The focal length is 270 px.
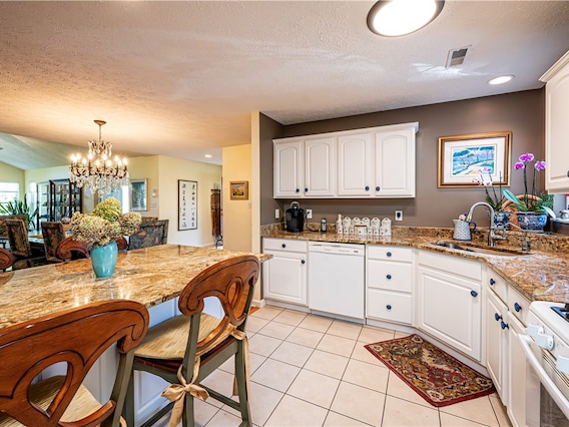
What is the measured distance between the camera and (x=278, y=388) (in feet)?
5.96

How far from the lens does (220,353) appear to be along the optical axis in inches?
47.7

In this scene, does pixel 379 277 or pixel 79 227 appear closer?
pixel 79 227

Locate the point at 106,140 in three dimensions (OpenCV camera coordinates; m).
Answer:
(-3.12, -1.27, 4.54)

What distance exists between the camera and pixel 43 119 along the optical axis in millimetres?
3314

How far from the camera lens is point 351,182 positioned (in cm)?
309

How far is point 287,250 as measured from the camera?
9.99ft

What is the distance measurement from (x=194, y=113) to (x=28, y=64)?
1.48m

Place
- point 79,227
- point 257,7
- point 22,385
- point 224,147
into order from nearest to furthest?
1. point 22,385
2. point 79,227
3. point 257,7
4. point 224,147

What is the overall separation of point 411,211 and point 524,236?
1.06 metres

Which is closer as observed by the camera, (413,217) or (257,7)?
(257,7)

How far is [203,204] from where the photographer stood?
7.28 metres

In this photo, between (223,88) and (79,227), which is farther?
(223,88)

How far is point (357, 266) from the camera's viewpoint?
2.71 meters

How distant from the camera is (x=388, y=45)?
1831 mm

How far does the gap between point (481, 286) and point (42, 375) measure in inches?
97.8

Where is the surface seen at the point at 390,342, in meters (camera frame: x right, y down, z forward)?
(0.95, 1.16, 2.43)

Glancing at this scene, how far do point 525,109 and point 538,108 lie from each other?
9 cm

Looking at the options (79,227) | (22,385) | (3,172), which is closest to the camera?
(22,385)

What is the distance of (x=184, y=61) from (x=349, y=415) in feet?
8.70

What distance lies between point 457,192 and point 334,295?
170cm

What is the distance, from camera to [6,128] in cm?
360

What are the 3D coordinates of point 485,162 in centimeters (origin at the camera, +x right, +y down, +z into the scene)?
(202, -51, 276)
